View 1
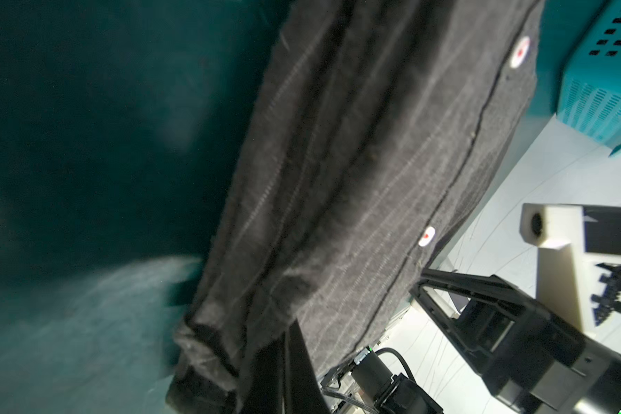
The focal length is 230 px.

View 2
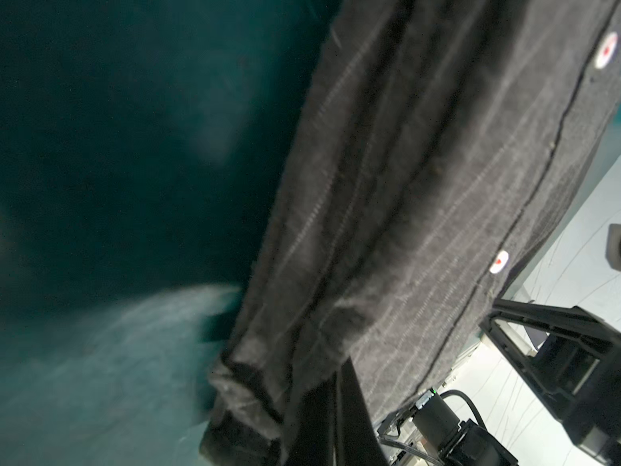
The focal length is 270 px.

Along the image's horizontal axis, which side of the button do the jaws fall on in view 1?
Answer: left
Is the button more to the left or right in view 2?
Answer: right
